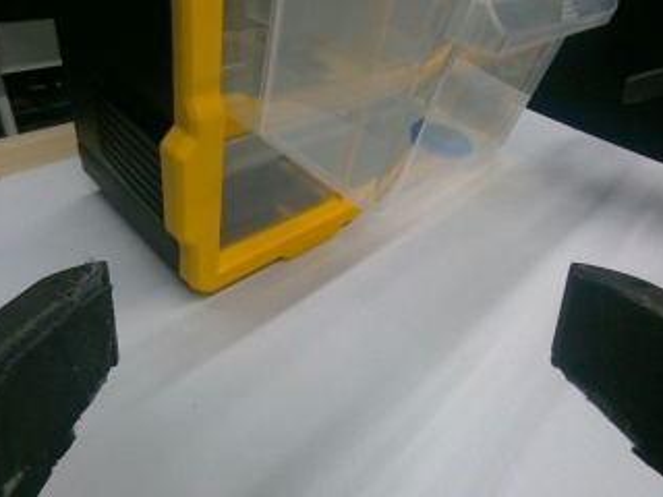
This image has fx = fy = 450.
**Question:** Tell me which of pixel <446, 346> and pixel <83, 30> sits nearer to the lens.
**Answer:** pixel <83, 30>

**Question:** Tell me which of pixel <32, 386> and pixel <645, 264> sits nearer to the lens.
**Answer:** pixel <32, 386>

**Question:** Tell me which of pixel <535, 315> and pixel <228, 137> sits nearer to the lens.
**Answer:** pixel <228, 137>

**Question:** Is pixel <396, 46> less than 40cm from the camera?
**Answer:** yes

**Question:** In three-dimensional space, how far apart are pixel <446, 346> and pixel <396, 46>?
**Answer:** ~19.5cm

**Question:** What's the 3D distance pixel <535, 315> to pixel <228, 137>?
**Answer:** ~24.6cm

